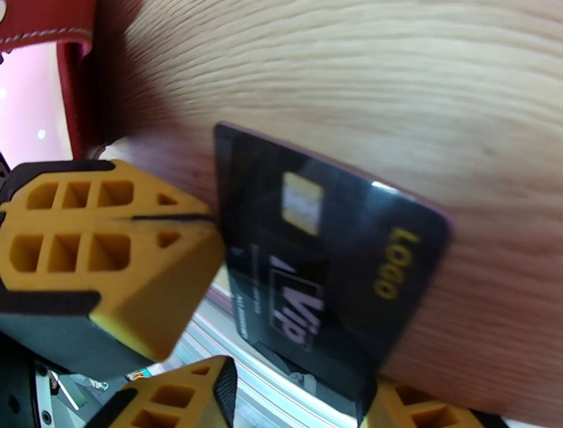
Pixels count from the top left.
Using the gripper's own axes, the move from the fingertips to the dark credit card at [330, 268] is 0.5 cm to the right, 5.0 cm up and 1.0 cm back.
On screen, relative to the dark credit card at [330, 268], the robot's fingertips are lower.
